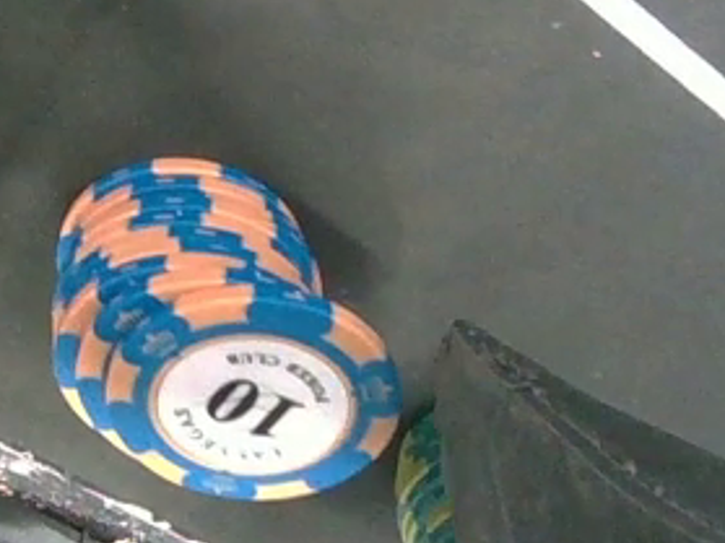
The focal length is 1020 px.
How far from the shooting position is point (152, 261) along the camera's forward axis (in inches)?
5.23

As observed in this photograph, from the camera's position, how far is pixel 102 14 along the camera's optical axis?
0.441 ft

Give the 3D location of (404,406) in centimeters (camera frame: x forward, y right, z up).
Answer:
(19.0, 0.7, -2.4)

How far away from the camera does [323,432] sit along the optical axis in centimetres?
14.0

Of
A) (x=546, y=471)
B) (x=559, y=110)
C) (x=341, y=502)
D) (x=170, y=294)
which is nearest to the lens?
(x=546, y=471)

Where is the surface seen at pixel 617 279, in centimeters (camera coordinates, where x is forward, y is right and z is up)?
(17.2, 4.0, -0.1)

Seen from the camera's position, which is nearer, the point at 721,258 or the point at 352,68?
the point at 352,68

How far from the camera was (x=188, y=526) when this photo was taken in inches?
8.28

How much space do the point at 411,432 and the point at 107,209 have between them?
75mm

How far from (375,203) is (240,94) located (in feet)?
0.093

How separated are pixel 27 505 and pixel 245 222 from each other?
123 millimetres

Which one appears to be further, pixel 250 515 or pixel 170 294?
pixel 250 515

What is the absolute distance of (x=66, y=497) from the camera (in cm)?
23.0

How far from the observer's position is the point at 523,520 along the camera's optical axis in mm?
114

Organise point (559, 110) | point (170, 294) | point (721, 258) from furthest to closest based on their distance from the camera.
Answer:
point (721, 258) → point (559, 110) → point (170, 294)

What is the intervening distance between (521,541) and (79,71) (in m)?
0.084

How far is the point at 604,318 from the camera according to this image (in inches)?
6.99

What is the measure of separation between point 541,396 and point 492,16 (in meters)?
0.053

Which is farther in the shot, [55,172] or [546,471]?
[55,172]

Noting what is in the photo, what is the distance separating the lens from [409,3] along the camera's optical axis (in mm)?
138

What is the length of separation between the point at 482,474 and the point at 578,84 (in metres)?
0.056

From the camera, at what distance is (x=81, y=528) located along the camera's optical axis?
23.8 centimetres

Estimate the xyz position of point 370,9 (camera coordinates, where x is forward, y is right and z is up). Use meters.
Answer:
(0.138, 0.001, 0.035)
